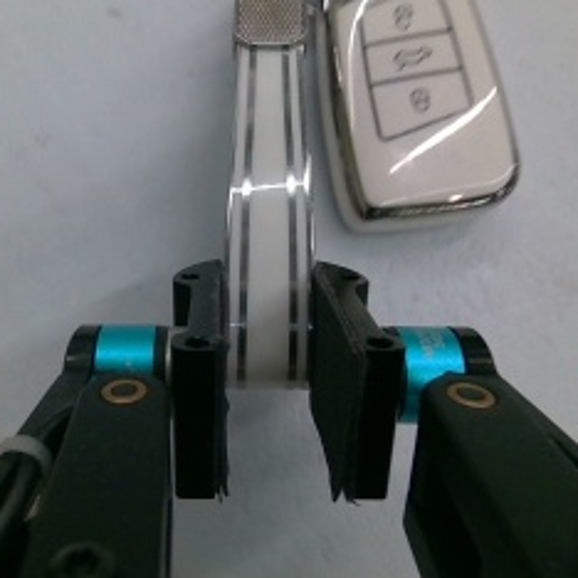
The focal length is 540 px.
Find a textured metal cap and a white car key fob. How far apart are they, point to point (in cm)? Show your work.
Textured metal cap: pixel (277, 28), depth: about 11.5 cm
White car key fob: pixel (413, 104), depth: about 12.6 cm
Difference in the image plane: about 3.6 cm
Depth difference = 12.6 - 11.5 = 1.1 cm
Distance = sqrt(difference in the image plane^2 + depth difference^2) = sqrt(3.6^2 + 1.1^2) = 3.8 cm
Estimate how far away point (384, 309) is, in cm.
13.0
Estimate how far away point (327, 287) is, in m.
0.091
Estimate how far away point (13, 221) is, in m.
0.132
